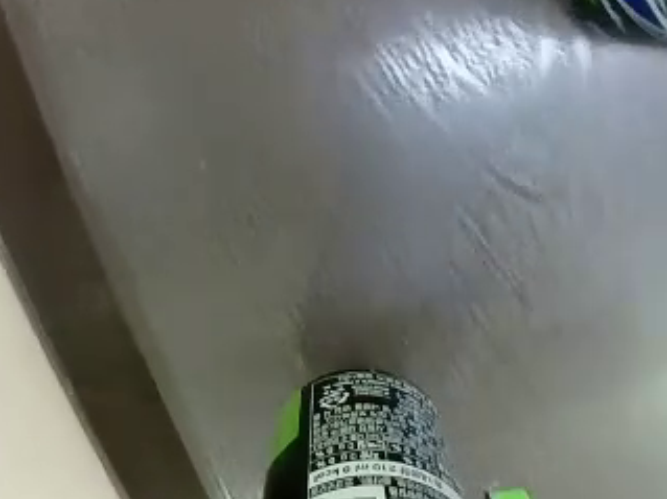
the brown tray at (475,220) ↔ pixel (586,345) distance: 6.0 cm
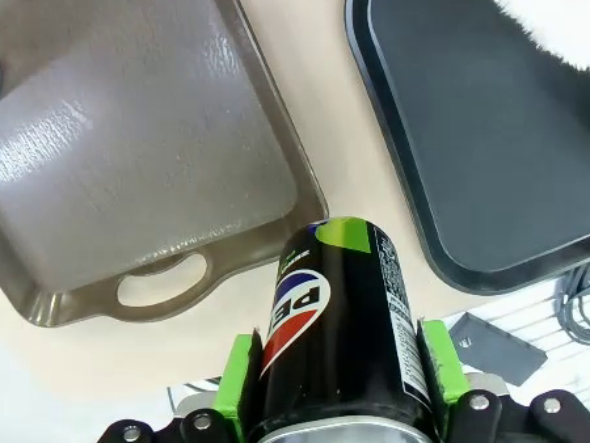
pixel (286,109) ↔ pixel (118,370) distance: 29.4 cm
